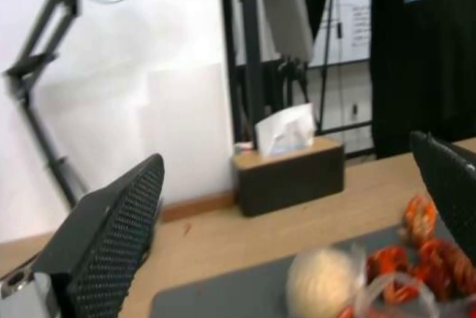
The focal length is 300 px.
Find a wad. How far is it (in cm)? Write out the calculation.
Pixel: (321, 286)
Edge pixels: (285, 291), (365, 285)
Span in the image = √((365 − 285)² + (291 − 285)²) = 80 px
True span ≈ 9.3 cm
Distance = focal length × true span / span in the image = 300 × 9.3 / 80 = 34.9 cm
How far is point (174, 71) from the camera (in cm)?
58.7
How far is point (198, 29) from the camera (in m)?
0.63
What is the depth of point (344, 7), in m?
2.48
